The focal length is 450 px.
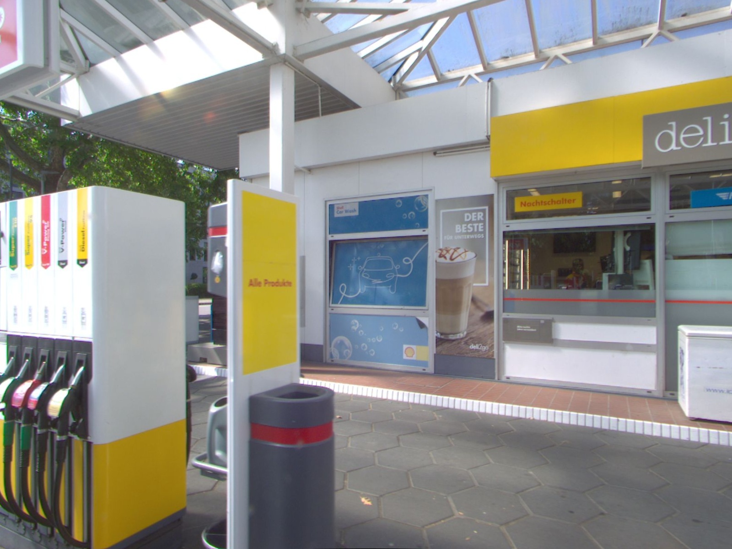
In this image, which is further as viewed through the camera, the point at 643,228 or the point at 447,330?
the point at 447,330

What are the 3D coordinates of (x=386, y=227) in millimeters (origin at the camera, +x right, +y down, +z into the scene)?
(337, -743, 7400)

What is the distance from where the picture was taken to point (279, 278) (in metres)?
1.97

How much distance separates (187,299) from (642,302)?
5494 mm

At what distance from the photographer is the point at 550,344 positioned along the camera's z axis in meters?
6.15

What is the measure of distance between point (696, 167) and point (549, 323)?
2491mm

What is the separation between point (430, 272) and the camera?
7.00 meters

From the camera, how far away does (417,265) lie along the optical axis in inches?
284

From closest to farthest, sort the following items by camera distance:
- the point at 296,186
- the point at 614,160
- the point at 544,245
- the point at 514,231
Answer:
the point at 614,160 < the point at 514,231 < the point at 296,186 < the point at 544,245

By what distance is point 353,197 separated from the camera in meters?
7.70

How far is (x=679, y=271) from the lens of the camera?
18.2ft

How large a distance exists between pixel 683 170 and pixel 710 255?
1.04m

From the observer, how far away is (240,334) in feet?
26.5

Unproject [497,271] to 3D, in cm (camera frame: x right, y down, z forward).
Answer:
(190, -4, 651)

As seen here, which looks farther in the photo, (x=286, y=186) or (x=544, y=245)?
(x=544, y=245)

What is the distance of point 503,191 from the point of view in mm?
6524

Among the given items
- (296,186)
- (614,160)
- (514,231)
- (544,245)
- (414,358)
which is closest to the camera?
(614,160)

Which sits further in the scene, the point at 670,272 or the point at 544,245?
the point at 544,245

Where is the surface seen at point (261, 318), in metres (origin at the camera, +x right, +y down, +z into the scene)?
(-1.96, 0.79, 8.39)

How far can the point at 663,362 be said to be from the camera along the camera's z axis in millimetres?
5523

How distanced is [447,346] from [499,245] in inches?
64.8

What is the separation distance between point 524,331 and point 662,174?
2.54 metres

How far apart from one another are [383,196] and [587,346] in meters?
3.73
